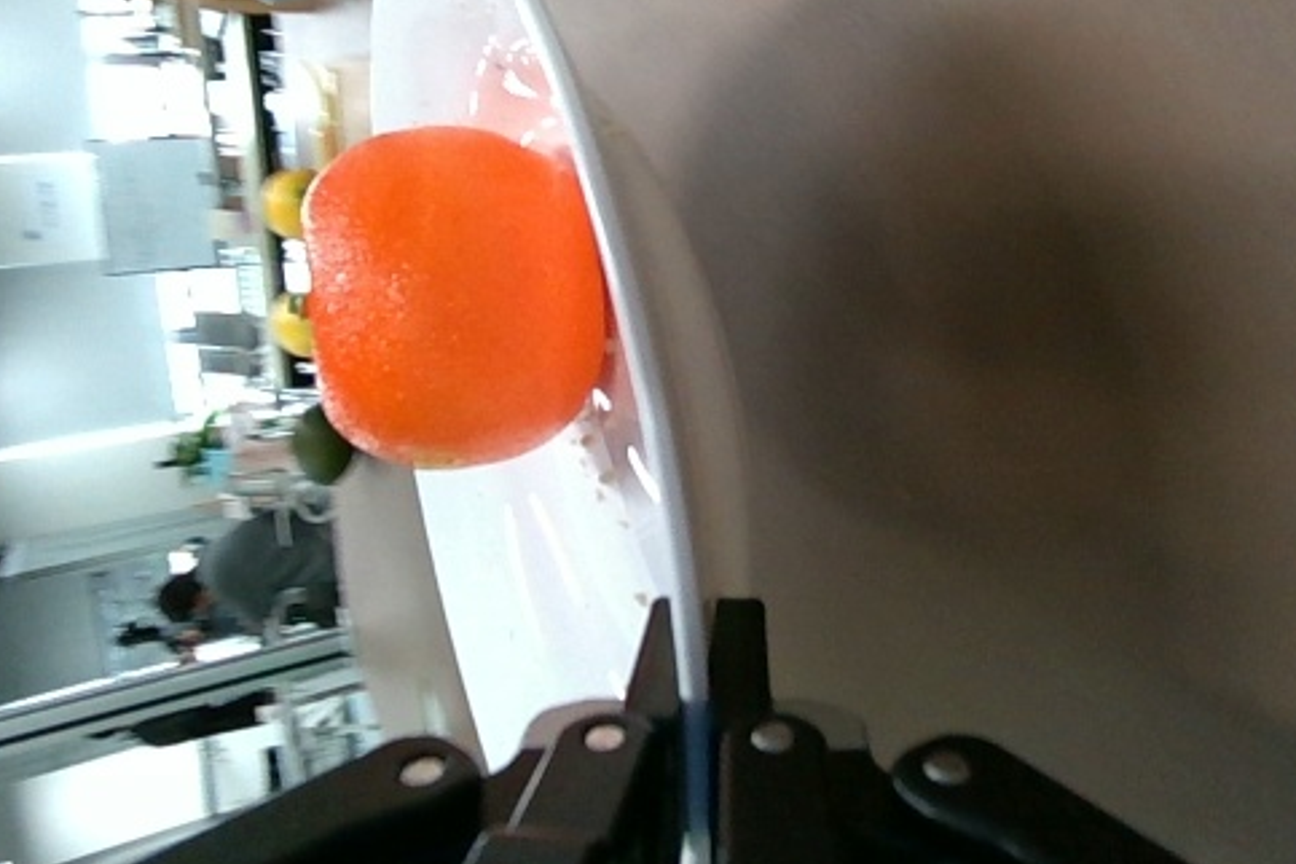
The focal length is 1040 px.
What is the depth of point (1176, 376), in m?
0.160
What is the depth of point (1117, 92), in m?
0.163
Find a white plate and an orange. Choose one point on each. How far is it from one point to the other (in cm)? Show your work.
White plate: at (554, 543), depth ~ 26.6 cm
Orange: at (452, 256), depth ~ 20.0 cm
Offset across the image ~ 7.2 cm
Depth offset = 26.6 - 20.0 = 6.6 cm
Total distance = sqrt(offset across the image**2 + depth offset**2) = sqrt(7.2**2 + 6.6**2) = 9.8 cm
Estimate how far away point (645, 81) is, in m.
0.321
